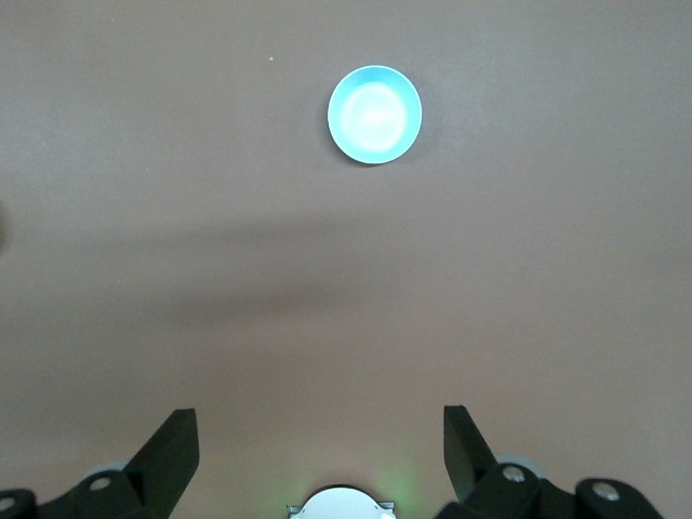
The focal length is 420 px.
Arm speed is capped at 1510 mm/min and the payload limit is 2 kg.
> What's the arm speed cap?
The arm speed is capped at 1510 mm/min.
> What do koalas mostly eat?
Koalas mostly eat eucalyptus leaves.
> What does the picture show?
A small light blue bowl sits on a plain greyish surface, with two dark gripper jaws at the bottom corners.
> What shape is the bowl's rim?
The rim is round.
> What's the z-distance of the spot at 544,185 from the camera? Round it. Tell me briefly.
Looks like 59 cm.
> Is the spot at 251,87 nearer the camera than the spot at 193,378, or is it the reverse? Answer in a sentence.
The spot at 251,87 is in front.
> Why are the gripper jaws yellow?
They're black, not yellow.
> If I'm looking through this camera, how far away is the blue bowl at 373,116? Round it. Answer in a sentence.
The camera is 57 cm from the blue bowl at 373,116.
